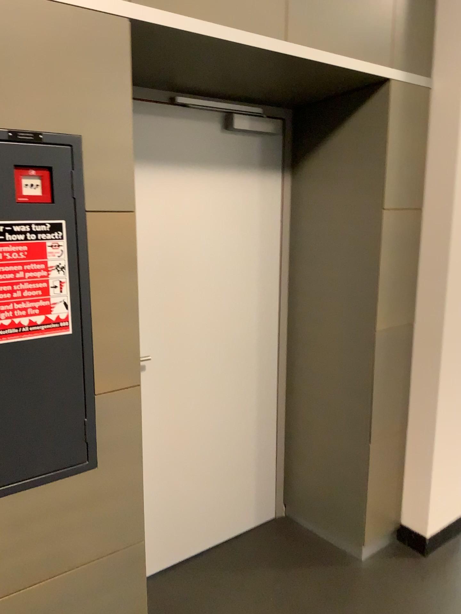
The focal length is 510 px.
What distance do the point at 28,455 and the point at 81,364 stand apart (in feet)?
0.88

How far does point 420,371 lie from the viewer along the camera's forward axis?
2275 millimetres

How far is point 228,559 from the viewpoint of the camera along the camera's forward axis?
2.36m

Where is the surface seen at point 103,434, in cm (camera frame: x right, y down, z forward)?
(-36, 38, 145)

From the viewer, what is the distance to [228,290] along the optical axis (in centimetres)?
226

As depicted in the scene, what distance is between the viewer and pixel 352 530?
2340 millimetres

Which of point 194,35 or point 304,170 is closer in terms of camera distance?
point 194,35

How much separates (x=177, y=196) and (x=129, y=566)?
132 cm

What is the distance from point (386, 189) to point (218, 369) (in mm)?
1047

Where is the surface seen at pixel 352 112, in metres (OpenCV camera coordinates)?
(0.51, -0.77, 2.10)

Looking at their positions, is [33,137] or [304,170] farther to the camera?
[304,170]

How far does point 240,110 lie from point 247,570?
200 cm

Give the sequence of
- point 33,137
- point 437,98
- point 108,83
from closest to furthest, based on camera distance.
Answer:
point 33,137
point 108,83
point 437,98

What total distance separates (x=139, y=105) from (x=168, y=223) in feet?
1.46

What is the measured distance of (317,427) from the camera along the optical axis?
8.02 ft

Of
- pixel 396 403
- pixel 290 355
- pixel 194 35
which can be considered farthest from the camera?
pixel 290 355

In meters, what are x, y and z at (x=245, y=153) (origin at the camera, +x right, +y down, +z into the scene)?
(0.07, -0.63, 2.20)

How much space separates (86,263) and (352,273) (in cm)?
125

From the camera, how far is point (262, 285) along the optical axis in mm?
2373

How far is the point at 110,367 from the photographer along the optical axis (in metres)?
1.44

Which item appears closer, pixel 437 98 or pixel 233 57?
pixel 233 57

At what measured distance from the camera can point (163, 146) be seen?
1949 mm

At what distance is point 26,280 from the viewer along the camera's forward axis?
49.9 inches
